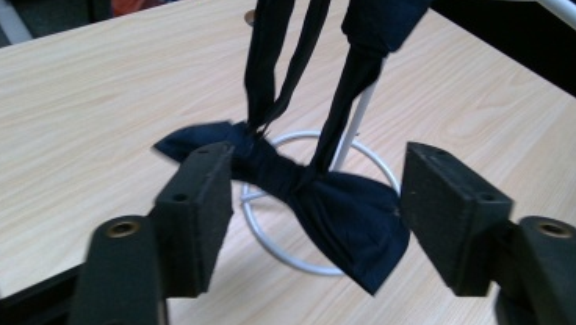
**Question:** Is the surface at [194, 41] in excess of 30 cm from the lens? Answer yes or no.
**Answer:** Yes

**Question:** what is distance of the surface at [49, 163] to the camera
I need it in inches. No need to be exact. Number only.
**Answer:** 11

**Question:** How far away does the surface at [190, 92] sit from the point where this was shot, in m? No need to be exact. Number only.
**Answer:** 0.34

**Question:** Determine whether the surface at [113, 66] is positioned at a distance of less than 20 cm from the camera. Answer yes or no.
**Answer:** No

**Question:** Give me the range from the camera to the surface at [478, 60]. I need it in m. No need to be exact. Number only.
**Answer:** 0.45

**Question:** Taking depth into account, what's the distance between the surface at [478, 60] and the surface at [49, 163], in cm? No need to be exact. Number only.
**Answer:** 50

